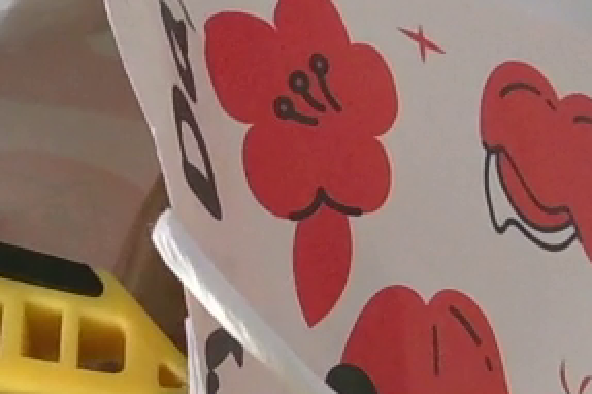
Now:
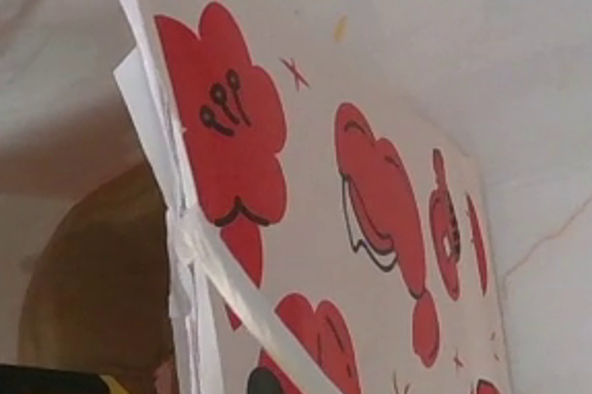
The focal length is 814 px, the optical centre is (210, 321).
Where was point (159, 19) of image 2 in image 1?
moved
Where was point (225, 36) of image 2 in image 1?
moved
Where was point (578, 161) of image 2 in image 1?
out of view
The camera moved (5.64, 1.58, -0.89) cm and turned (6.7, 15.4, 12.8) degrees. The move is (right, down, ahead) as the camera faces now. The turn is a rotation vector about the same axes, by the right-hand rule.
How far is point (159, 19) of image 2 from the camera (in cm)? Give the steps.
In image 1: it moved, so can't triangulate
Depth ≈ 11.2 cm
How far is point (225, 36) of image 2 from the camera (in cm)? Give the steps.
In image 1: it moved, so can't triangulate
Depth ≈ 13.0 cm
